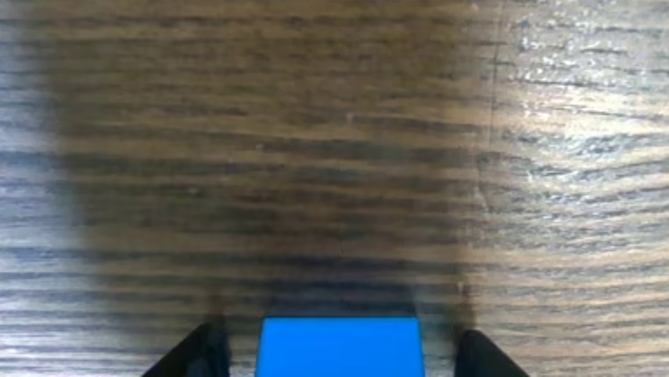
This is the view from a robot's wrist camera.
the spot at pixel 443,103 distance from viewpoint: 75 millimetres
depth reading for the spot at pixel 434,217: 84 millimetres
true distance the spot at pixel 290,110 to the spot at pixel 641,262: 60 millimetres
line length the spot at pixel 384,178 to the spot at pixel 443,103: 14 millimetres
the spot at pixel 291,37 distance from viewpoint: 71 millimetres
range to the spot at pixel 290,110: 76 millimetres
measured depth of the spot at pixel 384,178: 81 millimetres
the spot at pixel 641,262 z-depth: 89 millimetres
